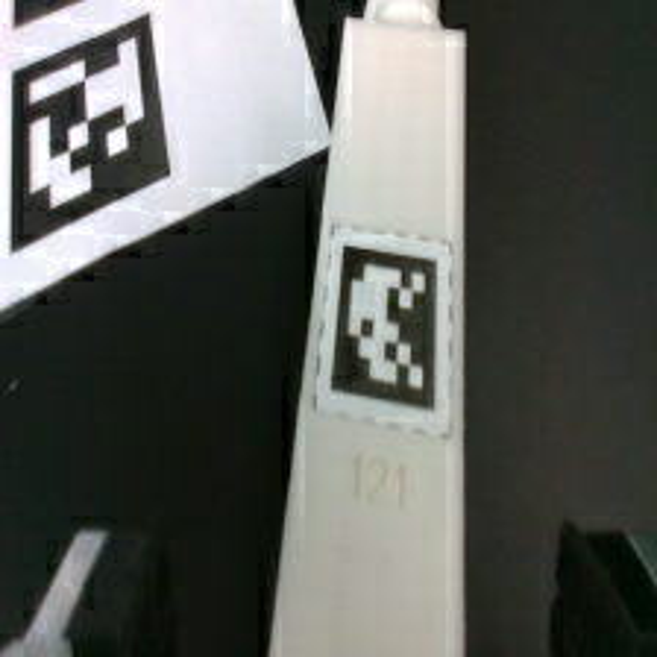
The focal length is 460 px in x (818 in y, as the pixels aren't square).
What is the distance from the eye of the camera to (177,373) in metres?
0.12

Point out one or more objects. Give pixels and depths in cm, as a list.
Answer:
- white square-section leg (382,353): 9.0 cm
- flat white sheet (206,118): 15.4 cm
- black counter (573,265): 13.1 cm

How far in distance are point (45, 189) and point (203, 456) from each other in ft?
0.25

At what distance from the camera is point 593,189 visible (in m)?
0.14

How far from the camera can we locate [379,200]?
102mm

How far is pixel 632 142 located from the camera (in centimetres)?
14.5

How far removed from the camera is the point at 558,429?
0.381 ft

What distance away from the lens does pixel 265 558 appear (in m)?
0.11

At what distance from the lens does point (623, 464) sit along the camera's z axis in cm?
11.3

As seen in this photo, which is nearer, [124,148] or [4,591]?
[4,591]

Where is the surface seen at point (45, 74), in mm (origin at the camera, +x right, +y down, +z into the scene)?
(-101, -49, 162)

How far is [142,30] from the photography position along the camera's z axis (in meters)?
0.17

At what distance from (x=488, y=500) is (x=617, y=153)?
80 millimetres

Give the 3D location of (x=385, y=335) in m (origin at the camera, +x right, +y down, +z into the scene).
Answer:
(0.010, 0.001, 0.091)

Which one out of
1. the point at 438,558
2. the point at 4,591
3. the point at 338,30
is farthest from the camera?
the point at 338,30

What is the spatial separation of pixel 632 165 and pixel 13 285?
18.6cm

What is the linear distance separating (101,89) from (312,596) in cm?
13.3

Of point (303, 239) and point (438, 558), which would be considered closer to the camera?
point (438, 558)
